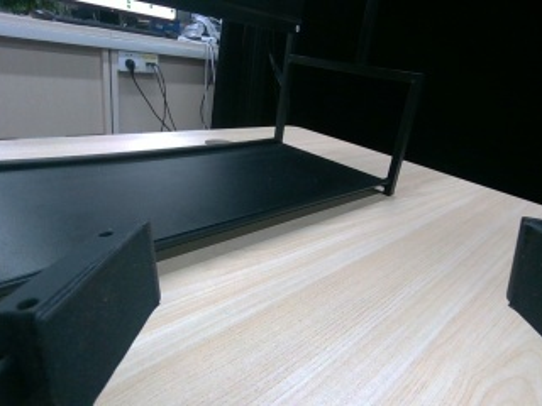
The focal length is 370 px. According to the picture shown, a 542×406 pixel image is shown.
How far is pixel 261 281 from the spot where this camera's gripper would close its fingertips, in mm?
146

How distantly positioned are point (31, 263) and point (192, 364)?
127mm

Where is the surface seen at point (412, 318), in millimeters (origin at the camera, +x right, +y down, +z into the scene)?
(90, 74, 227)

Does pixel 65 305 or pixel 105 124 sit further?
pixel 105 124

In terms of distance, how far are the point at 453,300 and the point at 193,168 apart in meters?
0.294

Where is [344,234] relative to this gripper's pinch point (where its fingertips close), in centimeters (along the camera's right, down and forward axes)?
(4.8, 2.1, 22.2)

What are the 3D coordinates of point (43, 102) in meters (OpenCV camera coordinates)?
(-0.862, -0.384, 1.474)

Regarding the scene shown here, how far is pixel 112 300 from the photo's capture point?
79 millimetres

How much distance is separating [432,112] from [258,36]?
2.428 ft

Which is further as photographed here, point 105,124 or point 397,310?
point 105,124

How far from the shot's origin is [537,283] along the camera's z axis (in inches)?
3.17

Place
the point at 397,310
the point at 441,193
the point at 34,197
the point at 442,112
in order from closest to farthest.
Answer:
the point at 397,310 < the point at 34,197 < the point at 441,193 < the point at 442,112

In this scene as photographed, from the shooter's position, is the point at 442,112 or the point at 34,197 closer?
the point at 34,197

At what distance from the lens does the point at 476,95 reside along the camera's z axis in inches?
40.61

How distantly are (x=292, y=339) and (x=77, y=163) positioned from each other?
306mm

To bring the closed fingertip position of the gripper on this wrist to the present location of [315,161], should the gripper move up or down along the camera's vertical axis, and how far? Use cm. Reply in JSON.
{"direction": "up", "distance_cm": 6.6}

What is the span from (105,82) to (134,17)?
52.3 centimetres

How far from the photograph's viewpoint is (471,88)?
104.0cm

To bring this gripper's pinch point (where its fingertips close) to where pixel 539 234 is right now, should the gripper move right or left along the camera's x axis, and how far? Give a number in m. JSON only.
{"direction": "right", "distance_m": 0.043}

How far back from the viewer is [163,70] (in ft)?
5.714

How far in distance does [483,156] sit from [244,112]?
3.054ft

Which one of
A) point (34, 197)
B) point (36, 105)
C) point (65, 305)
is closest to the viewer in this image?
point (65, 305)

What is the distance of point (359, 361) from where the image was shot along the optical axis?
0.190m

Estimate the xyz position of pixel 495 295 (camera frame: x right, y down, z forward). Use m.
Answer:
(0.170, 0.070, 0.263)

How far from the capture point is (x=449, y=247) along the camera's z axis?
331mm

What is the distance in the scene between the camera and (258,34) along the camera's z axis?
1.444m

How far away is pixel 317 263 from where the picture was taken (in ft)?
0.921
